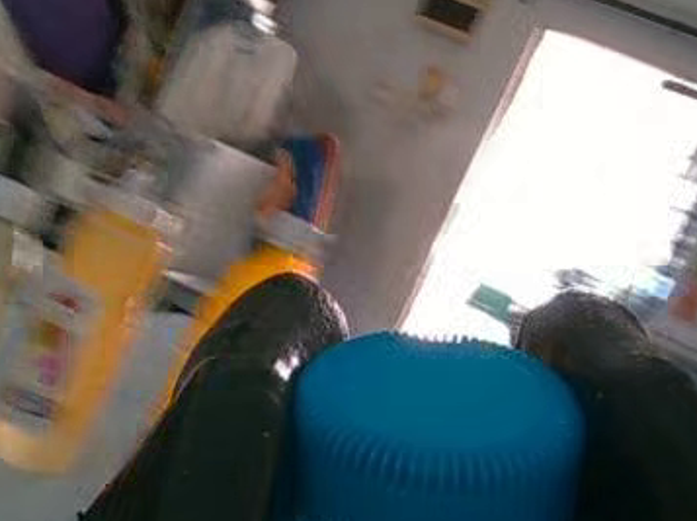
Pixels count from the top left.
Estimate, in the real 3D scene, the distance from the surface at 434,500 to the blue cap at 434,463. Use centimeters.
0.3

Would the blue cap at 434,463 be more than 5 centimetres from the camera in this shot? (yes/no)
yes

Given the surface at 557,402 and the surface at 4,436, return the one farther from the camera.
surface at 4,436

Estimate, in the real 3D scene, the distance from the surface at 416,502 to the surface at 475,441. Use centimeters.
0.7

